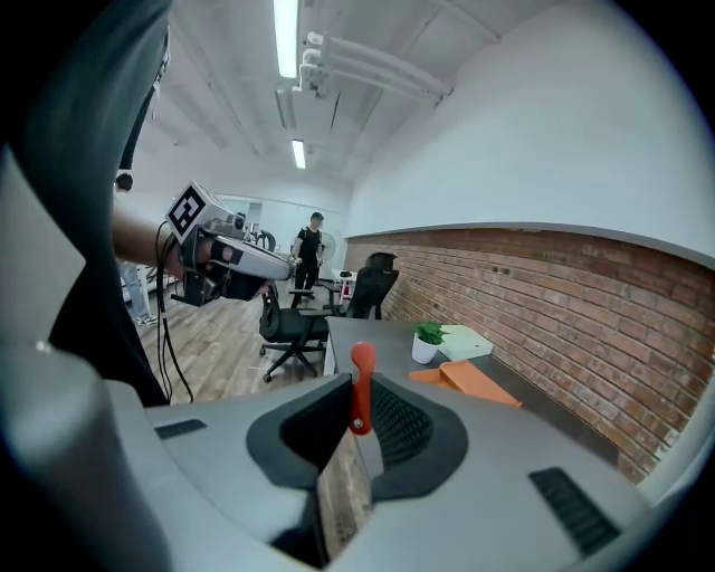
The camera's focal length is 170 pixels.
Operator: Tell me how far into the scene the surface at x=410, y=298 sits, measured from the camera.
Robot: 1.584 metres.
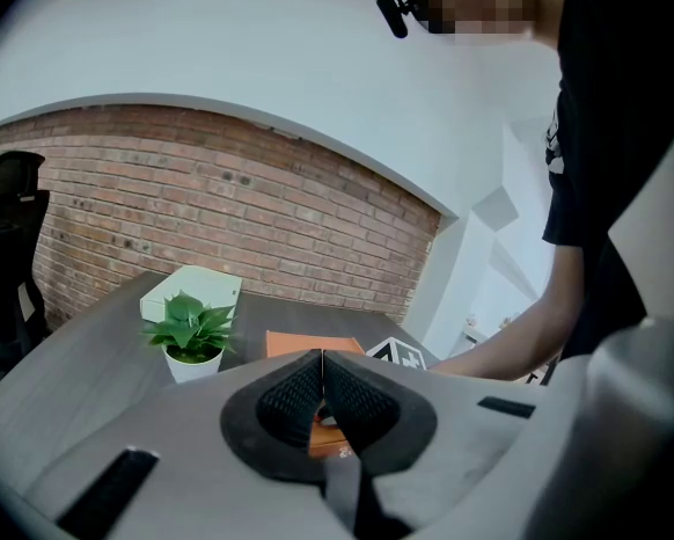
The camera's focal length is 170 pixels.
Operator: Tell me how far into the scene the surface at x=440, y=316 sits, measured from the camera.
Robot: 0.968 metres.
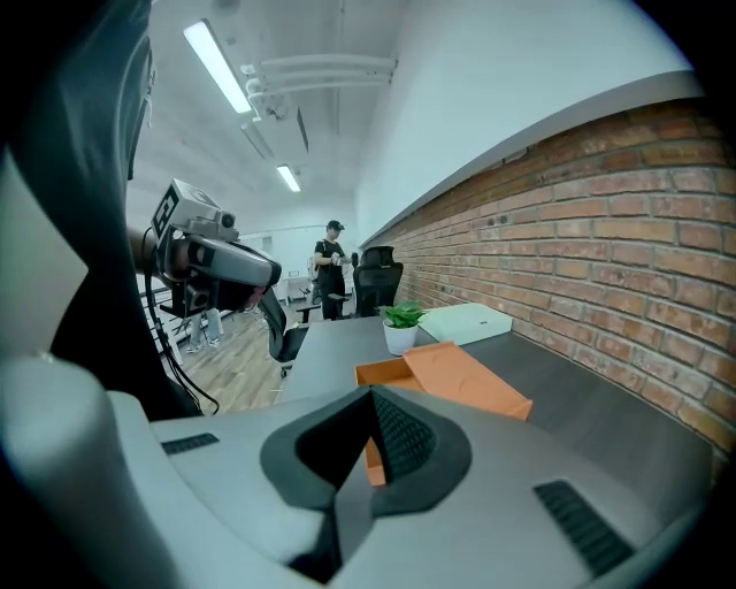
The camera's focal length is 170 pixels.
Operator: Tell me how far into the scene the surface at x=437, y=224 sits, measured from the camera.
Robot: 1.080 metres.
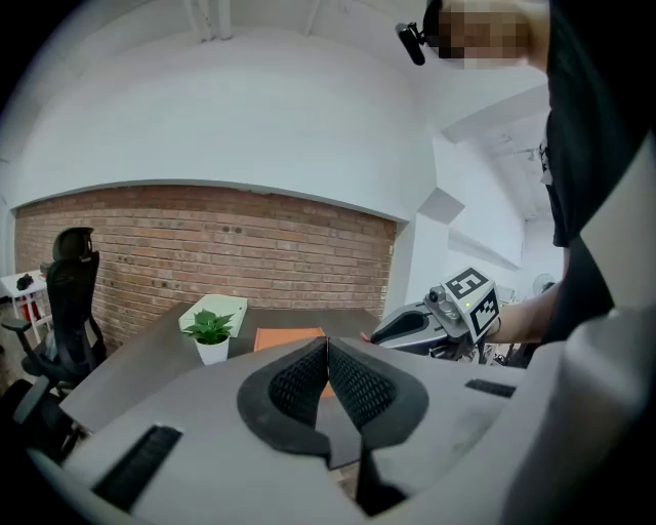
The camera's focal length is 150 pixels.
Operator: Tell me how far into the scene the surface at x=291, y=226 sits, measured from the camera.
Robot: 0.901 metres.
